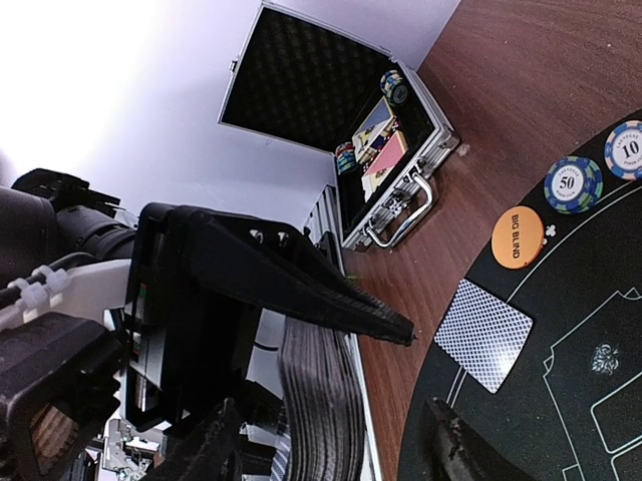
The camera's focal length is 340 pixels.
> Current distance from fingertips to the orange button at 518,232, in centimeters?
roughly 20.7 cm
